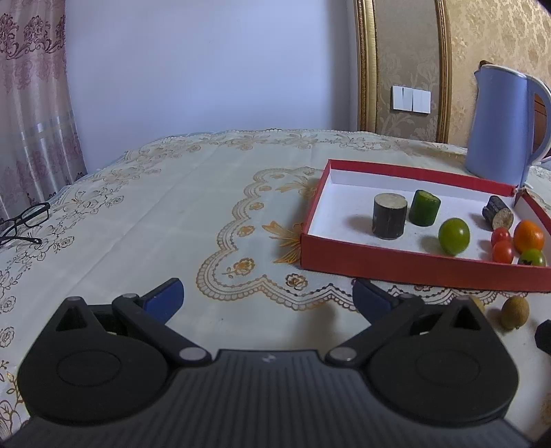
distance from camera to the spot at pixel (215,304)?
6.9 in
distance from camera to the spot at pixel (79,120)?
34.7 in
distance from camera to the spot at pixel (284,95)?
34.4 in
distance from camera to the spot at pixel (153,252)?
9.3 in
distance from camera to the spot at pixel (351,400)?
1.6 in
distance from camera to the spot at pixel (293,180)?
14.2 in
